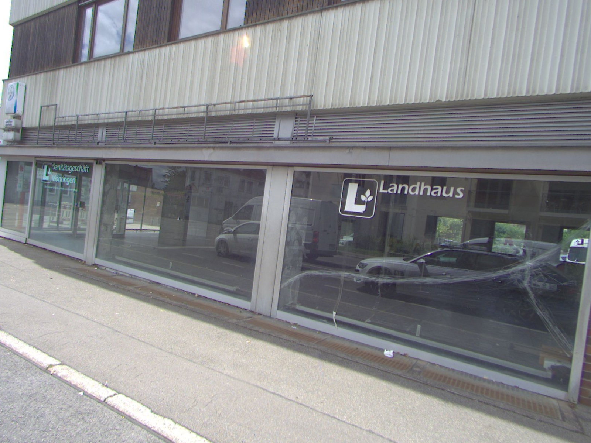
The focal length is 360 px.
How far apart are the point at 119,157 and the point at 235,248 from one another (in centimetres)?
594

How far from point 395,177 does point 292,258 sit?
2.02 metres

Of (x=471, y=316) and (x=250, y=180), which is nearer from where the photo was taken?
(x=471, y=316)

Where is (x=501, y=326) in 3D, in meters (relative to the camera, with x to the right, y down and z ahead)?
(3.70, 1.83, 6.73)

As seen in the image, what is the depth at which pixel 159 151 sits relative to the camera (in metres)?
6.59

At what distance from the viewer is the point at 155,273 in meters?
7.09

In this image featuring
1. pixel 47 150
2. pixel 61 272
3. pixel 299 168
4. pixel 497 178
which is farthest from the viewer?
pixel 47 150

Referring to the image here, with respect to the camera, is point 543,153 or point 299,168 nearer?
point 543,153

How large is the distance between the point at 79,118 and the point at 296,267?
20.8 feet

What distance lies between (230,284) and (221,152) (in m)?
2.60

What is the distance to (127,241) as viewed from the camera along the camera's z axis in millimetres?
12343

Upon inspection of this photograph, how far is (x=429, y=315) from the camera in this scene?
6.87 metres

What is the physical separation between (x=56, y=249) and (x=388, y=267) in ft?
28.6

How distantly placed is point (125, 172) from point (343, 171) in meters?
10.4

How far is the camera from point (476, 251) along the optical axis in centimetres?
1396

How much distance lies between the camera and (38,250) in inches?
360

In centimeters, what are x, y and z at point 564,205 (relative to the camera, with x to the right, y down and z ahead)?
(904, -50, 1281)

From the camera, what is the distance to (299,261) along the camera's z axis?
603 cm

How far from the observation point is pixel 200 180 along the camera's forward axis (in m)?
12.9

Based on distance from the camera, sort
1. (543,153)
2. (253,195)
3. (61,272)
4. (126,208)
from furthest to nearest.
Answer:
(126,208) > (253,195) > (61,272) > (543,153)

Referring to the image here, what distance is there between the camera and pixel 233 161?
571 centimetres

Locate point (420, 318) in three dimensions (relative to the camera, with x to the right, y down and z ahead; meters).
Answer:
(2.21, 1.65, 6.56)

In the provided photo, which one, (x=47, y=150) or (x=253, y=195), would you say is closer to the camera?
(x=47, y=150)
